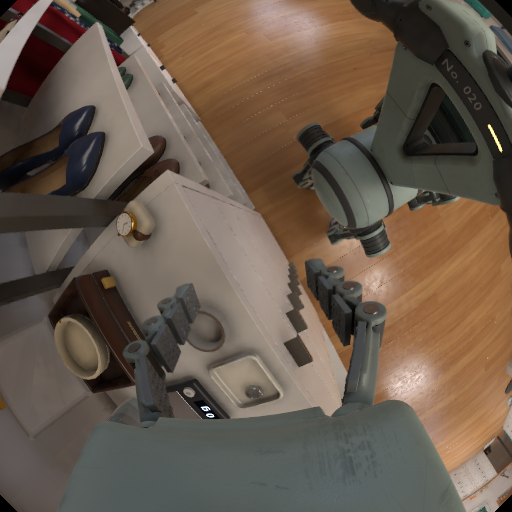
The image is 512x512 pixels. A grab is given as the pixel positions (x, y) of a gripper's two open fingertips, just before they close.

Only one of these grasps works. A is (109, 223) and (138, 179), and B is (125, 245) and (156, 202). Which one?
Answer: B

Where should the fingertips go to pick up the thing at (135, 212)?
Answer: [[139, 254], [140, 193]]

